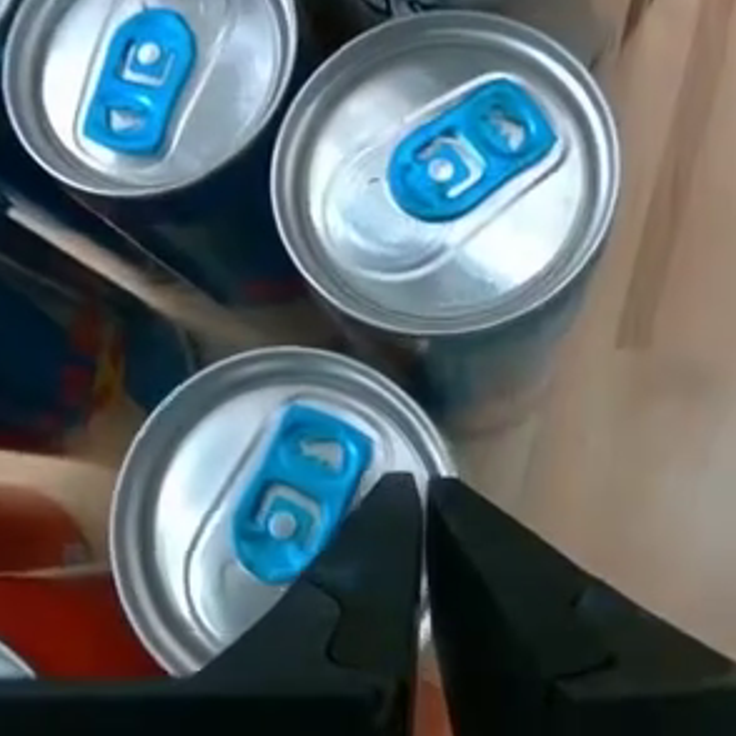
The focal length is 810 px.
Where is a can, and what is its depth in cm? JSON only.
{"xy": [449, 138], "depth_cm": 12.1}
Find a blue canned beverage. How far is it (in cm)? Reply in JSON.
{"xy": [153, 46], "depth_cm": 13.2}
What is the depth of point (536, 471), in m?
0.286
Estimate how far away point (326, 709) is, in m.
0.034
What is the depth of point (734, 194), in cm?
29.0
